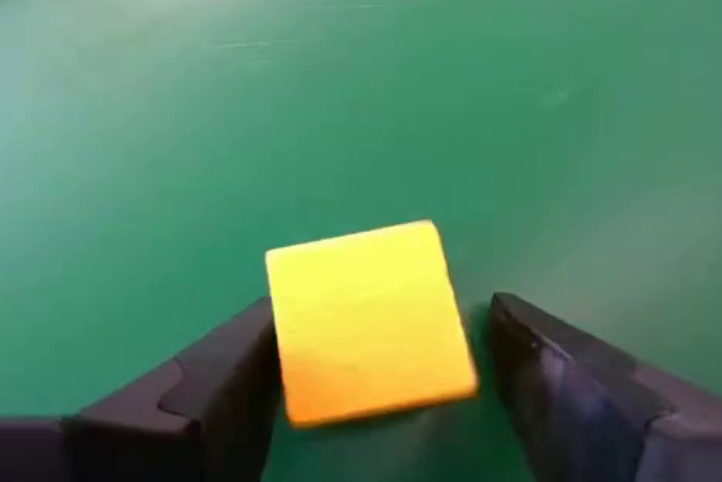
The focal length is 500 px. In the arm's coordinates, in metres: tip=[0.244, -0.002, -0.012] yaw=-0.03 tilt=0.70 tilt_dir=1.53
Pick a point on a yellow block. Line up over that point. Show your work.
Yellow block: at (369, 322)
Going straight down, the gripper lands at: (395, 320)
Error right in the image ≈ -0.007 m
Error up in the image ≈ -0.006 m
Image right, in the arm's axes = (cos(yaw), sin(yaw)) = (cos(-0.03), sin(-0.03)) = (1.000, -0.030)
Image up, in the arm's axes = (-sin(yaw), cos(yaw)) = (0.030, 1.000)
Move = error right * image right + error up * image up = -0.007 * (1.000, -0.030) + (-0.006) * (0.030, 1.000) = (-0.007, -0.006) m
Goal = tip + move = (0.244, -0.002) + (-0.007, -0.006) = (0.237, -0.008) m
Distance to move = sqrt((-0.007)^2 + (-0.006)^2) = 0.009 m
Lined up to begin with (within 0.02 m)? 0.009 < 0.02, so yes
